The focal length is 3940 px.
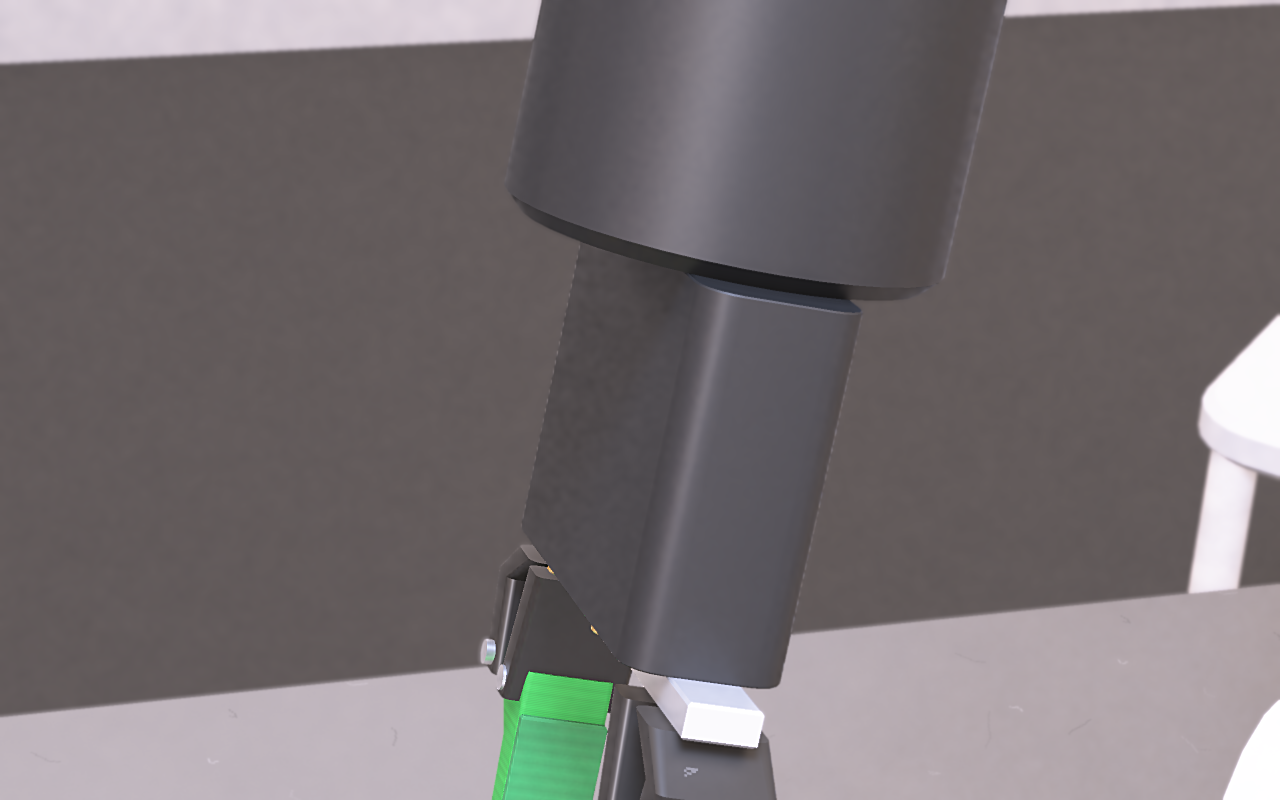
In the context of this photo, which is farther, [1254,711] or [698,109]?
[1254,711]

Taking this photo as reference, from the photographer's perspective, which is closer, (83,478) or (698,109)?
(698,109)

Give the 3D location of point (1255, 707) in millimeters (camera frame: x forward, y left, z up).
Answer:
(1338, -209, -104)

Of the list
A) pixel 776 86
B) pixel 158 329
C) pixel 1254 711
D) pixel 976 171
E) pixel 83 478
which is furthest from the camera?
pixel 976 171

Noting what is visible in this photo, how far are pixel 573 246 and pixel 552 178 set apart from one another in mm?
2844

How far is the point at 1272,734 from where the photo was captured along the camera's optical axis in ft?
3.502

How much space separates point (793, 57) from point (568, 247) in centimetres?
286.0

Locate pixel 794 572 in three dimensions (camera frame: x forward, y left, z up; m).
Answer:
(0.611, -0.024, -0.027)

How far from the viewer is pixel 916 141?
609 millimetres

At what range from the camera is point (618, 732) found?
0.616 metres

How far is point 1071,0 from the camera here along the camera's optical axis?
3.992m

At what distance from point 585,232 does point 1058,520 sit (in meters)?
2.512

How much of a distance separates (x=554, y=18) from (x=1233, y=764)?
0.742m

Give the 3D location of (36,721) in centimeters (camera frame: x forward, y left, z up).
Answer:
(127.8, 19.6, -10.4)

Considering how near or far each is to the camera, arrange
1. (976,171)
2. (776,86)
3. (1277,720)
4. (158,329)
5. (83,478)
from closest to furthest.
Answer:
(776,86) → (1277,720) → (83,478) → (158,329) → (976,171)

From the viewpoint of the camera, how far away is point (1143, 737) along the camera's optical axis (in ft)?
4.320

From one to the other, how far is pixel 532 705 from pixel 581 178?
4.60 inches

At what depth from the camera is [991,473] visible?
3156mm

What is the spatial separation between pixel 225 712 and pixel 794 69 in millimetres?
727

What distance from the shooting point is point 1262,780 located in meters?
1.061

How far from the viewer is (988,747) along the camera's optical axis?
4.281 feet

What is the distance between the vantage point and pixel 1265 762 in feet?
3.486
